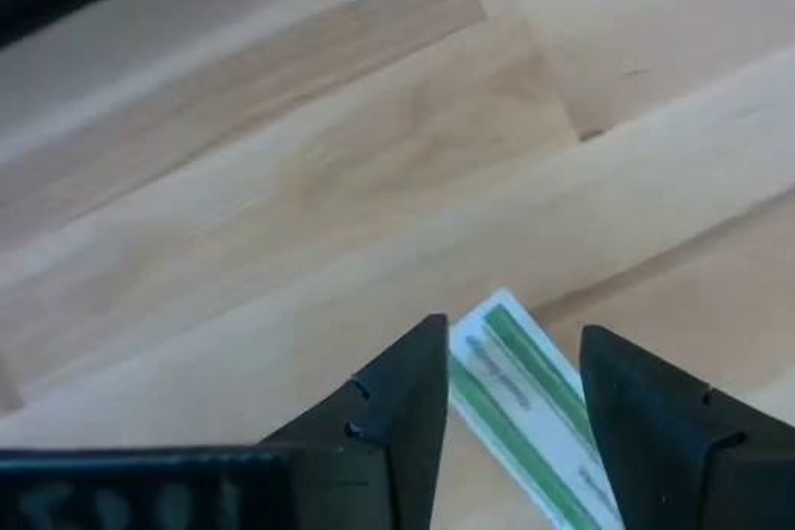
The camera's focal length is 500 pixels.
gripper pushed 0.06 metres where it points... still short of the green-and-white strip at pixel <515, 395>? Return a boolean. false
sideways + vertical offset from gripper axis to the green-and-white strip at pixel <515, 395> right 0.003 metres; down 0.034 metres
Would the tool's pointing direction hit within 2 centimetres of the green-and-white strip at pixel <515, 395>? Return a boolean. false
